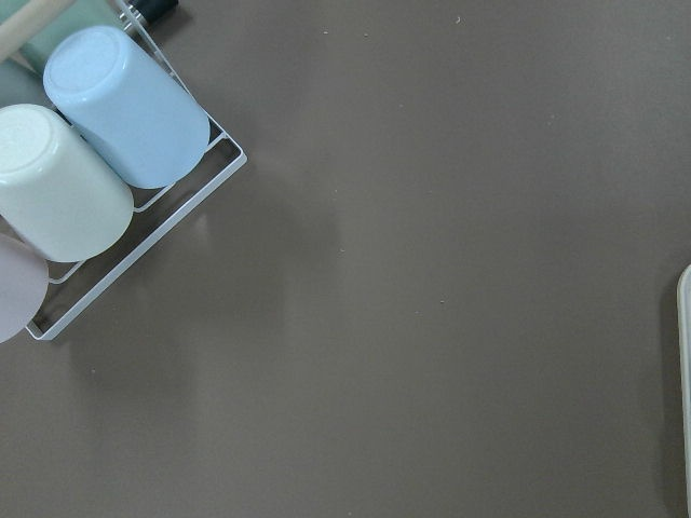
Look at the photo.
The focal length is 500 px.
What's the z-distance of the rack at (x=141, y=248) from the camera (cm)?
Its depth is about 42.2 cm.
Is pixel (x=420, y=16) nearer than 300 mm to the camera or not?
no
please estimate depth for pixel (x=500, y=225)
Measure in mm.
Its depth is about 409 mm.
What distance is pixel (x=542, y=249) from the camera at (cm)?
That's 40.3 cm.
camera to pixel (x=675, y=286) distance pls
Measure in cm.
39.0 cm, roughly.
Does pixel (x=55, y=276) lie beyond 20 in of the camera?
no
